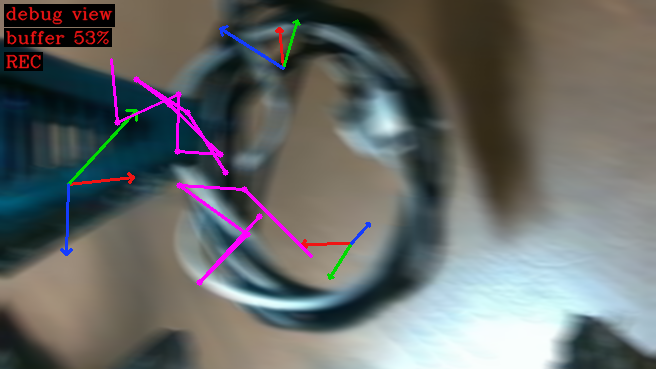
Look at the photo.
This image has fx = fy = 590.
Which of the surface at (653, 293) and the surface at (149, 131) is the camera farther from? The surface at (653, 293).
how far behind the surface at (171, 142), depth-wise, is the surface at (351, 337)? 0.138 metres.
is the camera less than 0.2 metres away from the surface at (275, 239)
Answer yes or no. No.
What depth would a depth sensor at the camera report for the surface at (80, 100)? 0.155 metres.
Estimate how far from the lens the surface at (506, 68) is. 0.251 metres.
